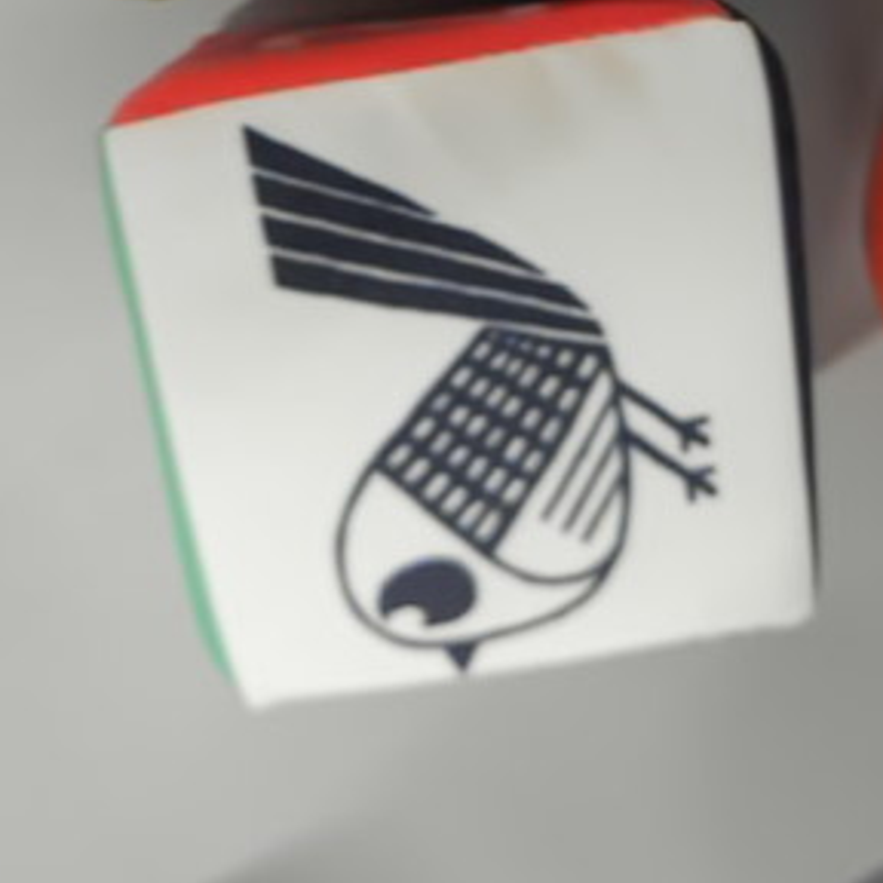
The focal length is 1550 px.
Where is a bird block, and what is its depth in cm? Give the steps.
Location: (458, 265)
Edge pixels: (431, 22), (518, 667)
Span in the image = sqrt((518 - 431)**2 + (667 - 22)**2) = 651 px
Physical span ~ 8.1 cm
Distance = focal length * physical span / span in the image = 1550 * 8.1 / 651 = 19.3 cm
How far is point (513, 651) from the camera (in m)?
0.20
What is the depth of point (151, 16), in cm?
25.1
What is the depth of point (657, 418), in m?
0.19
